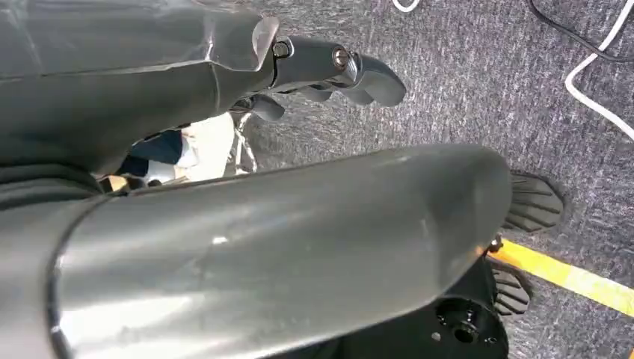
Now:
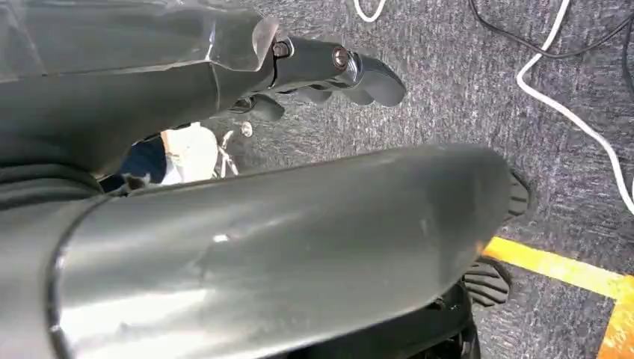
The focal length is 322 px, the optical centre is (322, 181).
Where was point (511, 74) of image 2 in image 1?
[557, 75]
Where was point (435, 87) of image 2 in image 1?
[470, 83]
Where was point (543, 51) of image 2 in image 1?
[599, 51]
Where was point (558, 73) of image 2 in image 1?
[614, 78]
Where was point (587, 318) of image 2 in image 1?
[611, 339]
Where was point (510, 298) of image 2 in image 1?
[529, 309]
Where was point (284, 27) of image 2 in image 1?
[310, 8]
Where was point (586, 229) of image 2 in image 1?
[623, 248]
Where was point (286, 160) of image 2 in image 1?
[304, 147]
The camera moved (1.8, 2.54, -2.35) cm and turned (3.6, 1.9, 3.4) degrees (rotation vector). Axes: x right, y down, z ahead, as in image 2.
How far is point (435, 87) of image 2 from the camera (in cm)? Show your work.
In image 1: (470, 83)
Lens distortion: small
With the camera's turn undone = (470, 83) rotated by (-3.6, -1.9, -3.4) degrees = (450, 98)
Shift in x = 450 - 435 = 15 px
Pixels from centre = 450 - 322 = 128 px
Depth = (focal length * move right - pixels from centre * move ahead) / shift = (322 * 1.8 - 128 * (-2.35)) / 15 = (579.6 - (-300.8)) / 15 = 880.4 / 15 = 58.7 cm
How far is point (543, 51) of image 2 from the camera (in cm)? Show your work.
In image 1: (599, 51)
Lens distortion: small
With the camera's turn undone = (599, 51) rotated by (-3.6, -1.9, -3.4) degrees = (568, 62)
Shift in x = 568 - 543 = 25 px
Pixels from centre = 568 - 322 = 246 px
Depth = (focal length * move right - pixels from centre * move ahead) / shift = (322 * 1.8 - 246 * (-2.35)) / 25 = (579.6 - (-578.1)) / 25 = 1157.7 / 25 = 46.3 cm
